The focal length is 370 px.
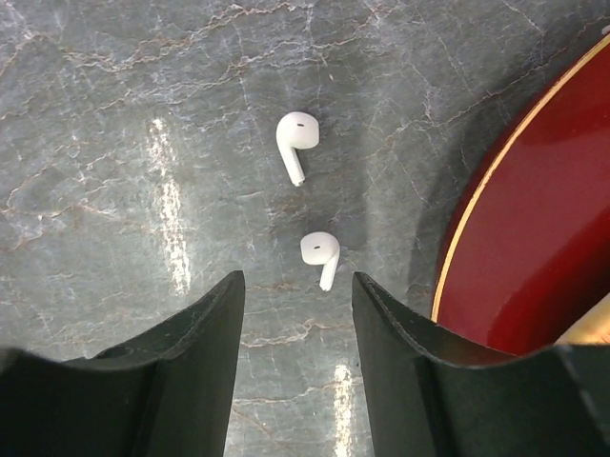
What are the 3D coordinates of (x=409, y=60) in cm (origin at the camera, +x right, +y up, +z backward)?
(4.5, 7.1, -15.5)

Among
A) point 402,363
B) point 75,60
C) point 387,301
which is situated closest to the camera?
point 402,363

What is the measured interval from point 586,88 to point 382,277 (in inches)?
4.65

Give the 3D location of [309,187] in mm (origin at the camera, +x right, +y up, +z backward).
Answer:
(3, 19, -172)

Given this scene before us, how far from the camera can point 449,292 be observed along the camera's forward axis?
17.7cm

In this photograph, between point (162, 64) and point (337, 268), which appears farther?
point (337, 268)

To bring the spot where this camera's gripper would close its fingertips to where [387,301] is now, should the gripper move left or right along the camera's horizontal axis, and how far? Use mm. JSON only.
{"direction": "right", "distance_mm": 27}

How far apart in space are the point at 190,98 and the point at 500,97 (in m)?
0.135

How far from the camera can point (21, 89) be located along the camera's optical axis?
15.6 cm

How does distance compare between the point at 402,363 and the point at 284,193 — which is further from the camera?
the point at 284,193

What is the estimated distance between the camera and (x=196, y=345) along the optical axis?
0.266ft

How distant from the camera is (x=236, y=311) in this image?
13.0 centimetres

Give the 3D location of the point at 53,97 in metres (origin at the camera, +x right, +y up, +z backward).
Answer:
(-0.107, 0.056, -0.158)

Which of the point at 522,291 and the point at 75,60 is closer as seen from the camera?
the point at 75,60

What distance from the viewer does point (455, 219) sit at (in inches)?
6.55

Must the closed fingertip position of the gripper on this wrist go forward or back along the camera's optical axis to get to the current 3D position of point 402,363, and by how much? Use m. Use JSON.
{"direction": "back", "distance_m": 0.073}

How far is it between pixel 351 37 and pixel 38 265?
18.2 centimetres

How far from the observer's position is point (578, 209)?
0.570ft

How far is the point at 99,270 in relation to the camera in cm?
18.4

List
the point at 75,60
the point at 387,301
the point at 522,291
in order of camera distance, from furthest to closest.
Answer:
the point at 522,291 > the point at 75,60 > the point at 387,301

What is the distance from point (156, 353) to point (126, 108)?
0.409ft

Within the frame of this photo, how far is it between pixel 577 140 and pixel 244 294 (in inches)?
6.21

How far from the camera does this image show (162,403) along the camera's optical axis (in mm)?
60

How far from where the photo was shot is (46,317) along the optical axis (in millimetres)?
192

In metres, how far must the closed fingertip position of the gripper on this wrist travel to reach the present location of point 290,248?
0.035

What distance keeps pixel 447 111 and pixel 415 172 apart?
0.097ft

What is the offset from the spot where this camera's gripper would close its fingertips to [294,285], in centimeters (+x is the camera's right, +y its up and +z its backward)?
(-0.2, -0.8, -3.9)
